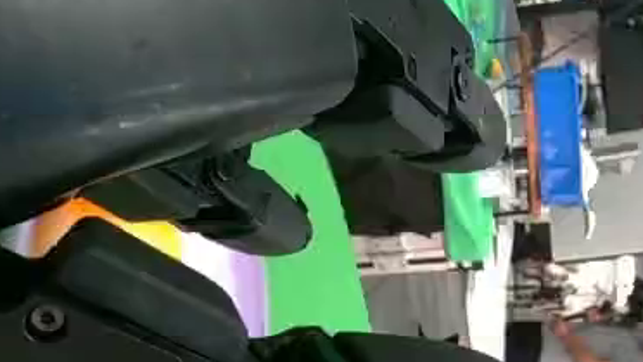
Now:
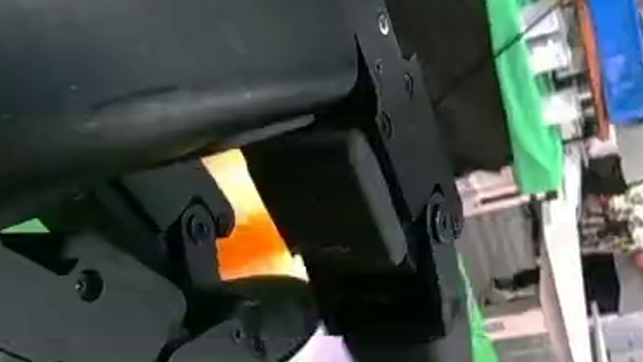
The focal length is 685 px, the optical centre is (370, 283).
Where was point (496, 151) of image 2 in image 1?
[429, 217]
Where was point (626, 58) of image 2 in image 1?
[563, 144]
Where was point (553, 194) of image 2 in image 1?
[479, 265]
